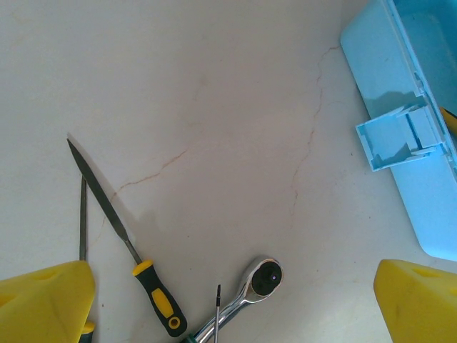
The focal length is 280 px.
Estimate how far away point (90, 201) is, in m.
0.220
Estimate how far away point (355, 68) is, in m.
0.281
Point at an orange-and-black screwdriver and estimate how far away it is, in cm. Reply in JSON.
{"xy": [168, 312], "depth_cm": 20.7}
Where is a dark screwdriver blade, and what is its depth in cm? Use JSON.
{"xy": [93, 182], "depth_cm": 22.1}
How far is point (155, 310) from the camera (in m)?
0.208
